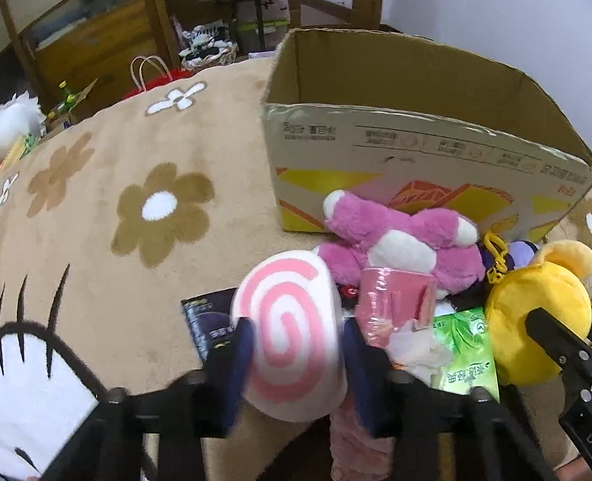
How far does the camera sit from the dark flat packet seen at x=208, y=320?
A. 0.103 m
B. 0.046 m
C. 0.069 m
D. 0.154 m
D.
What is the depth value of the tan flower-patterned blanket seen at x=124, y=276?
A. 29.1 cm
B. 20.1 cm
B.
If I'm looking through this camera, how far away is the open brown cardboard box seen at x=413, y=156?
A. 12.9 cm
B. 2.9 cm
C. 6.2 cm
A.
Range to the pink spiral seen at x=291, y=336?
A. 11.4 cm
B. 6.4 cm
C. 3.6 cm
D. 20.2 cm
A.
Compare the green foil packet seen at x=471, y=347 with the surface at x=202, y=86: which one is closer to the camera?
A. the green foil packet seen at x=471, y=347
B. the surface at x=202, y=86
A.
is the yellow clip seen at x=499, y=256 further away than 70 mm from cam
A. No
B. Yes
B.
